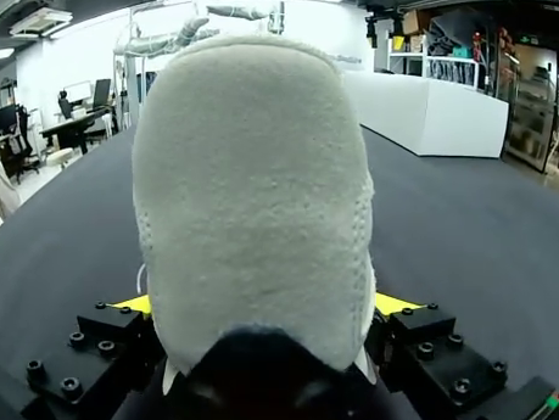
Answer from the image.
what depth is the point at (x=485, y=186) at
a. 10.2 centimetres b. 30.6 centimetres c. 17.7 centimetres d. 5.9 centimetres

b.

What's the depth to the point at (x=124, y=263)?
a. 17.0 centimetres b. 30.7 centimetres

a.

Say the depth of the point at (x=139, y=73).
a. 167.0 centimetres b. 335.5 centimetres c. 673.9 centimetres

a.

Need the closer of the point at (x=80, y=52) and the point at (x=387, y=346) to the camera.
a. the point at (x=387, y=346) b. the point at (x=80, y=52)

a.

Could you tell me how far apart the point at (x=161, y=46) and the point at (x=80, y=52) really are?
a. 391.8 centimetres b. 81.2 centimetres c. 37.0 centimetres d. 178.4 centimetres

a.

